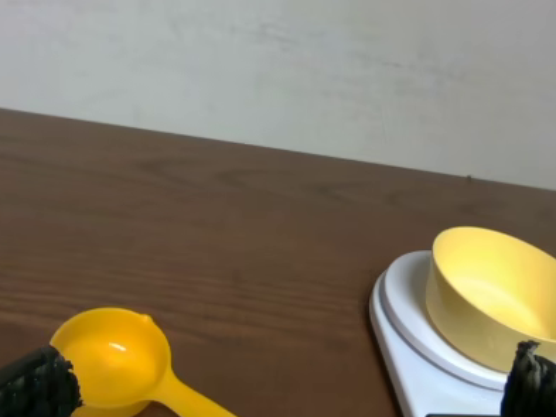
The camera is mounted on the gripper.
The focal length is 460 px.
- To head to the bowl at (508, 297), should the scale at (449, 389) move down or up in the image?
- Up
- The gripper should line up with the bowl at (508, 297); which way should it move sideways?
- Right
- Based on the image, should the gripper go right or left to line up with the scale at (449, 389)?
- Right
